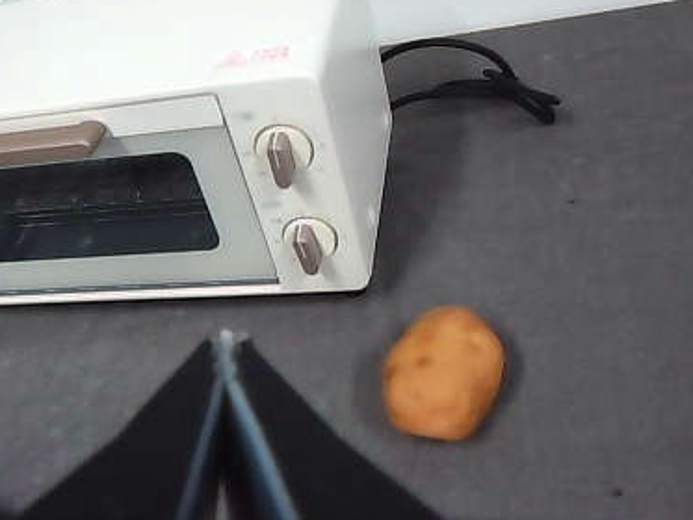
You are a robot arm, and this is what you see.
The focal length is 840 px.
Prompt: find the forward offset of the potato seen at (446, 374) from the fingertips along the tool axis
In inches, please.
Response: approx. 11.5 inches

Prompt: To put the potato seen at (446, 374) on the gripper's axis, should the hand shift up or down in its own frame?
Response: down

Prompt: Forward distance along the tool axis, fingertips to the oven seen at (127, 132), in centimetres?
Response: approx. 39.7 centimetres

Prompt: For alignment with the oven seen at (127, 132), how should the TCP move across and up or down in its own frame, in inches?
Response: left: 2.6 inches; down: 3.3 inches

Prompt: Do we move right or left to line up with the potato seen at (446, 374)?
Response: right

